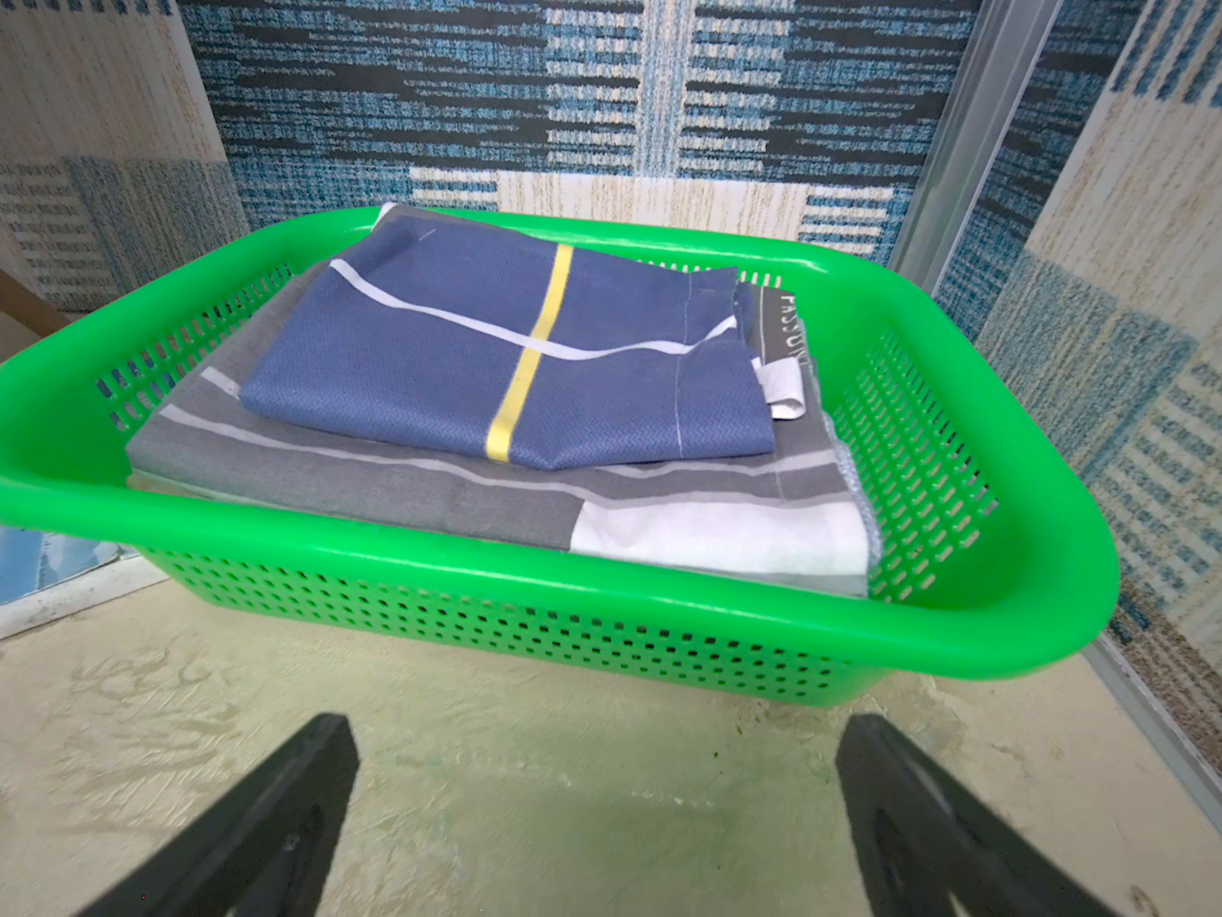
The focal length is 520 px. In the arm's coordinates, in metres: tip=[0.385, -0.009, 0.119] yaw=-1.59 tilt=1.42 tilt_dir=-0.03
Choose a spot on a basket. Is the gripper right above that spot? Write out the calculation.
Basket: pixel (427, 563)
Where the gripper would land: below the picture
Offset right in the picture: about -0.046 m
Offset up in the picture: about 0.048 m
Picture right, in the arm's axes = (cos(yaw), sin(yaw)) = (cos(-1.59), sin(-1.59)) = (-0.019, -1.000)
Picture up, in the arm's axes = (-sin(yaw), cos(yaw)) = (1.000, -0.019)
Move = offset right * picture right + offset up * picture up = -0.046 * (-0.019, -1.000) + 0.048 * (1.000, -0.019) = (0.049, 0.045) m
Target = tip + move = (0.385, -0.009) + (0.049, 0.045) = (0.434, 0.036) m
Length of the move = sqrt(0.049^2 + 0.045^2) = 0.067 m
Lined up (within 0.02 m)? 0.067 >= 0.02, so no
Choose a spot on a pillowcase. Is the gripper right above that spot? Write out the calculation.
Pillowcase: pixel (492, 348)
Where the gripper would land: below the picture
Offset right in the picture: about -0.050 m
Offset up in the picture: about 0.178 m
Picture right, in the arm's axes = (cos(yaw), sin(yaw)) = (cos(-1.59), sin(-1.59)) = (-0.019, -1.000)
Picture up, in the arm's axes = (-sin(yaw), cos(yaw)) = (1.000, -0.019)
Move = offset right * picture right + offset up * picture up = -0.050 * (-0.019, -1.000) + 0.178 * (1.000, -0.019) = (0.179, 0.047) m
Target = tip + move = (0.385, -0.009) + (0.179, 0.047) = (0.564, 0.038) m
Length of the move = sqrt(0.179^2 + 0.047^2) = 0.185 m
Lined up (within 0.02 m)? 0.185 >= 0.02, so no
